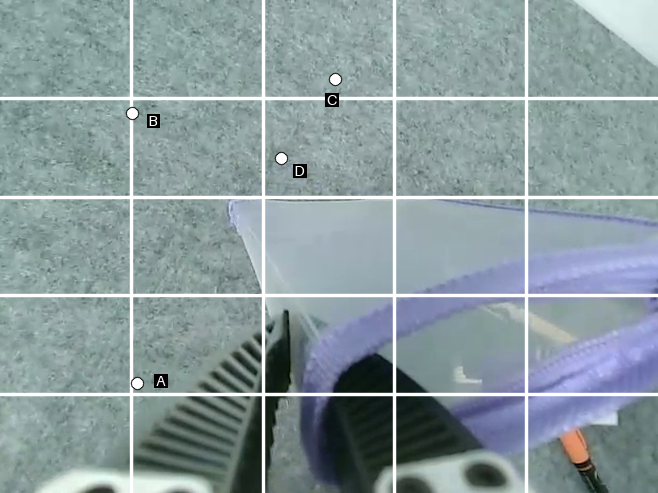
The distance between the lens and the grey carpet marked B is 28.1 centimetres.
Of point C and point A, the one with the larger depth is point C.
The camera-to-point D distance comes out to 30.1 centimetres.
